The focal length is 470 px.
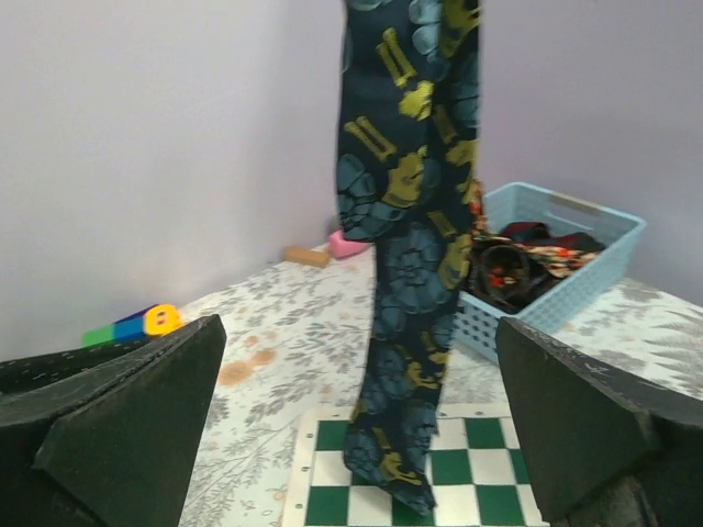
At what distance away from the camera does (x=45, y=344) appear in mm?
613

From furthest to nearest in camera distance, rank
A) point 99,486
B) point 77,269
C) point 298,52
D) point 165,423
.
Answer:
point 298,52
point 77,269
point 165,423
point 99,486

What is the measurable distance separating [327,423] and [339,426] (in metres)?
0.014

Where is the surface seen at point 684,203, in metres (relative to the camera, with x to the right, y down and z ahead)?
(0.421, -0.075, 0.582)

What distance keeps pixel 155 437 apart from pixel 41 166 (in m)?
0.547

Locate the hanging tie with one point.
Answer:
(405, 220)

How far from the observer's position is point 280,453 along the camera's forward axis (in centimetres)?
46.4

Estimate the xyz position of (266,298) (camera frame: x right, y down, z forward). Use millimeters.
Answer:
(-123, 51, 691)

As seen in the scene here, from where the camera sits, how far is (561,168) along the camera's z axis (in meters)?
0.701

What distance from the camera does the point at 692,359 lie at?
511 mm

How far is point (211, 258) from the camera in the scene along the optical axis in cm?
70.9

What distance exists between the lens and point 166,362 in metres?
0.110

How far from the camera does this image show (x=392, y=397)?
13.36 inches

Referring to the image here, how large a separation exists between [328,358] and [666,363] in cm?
38.1

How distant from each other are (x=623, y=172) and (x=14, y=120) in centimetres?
73.7

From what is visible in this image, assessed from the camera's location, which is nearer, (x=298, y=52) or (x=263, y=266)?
(x=298, y=52)

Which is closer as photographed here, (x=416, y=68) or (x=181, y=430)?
(x=181, y=430)

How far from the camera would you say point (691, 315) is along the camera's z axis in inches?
22.41
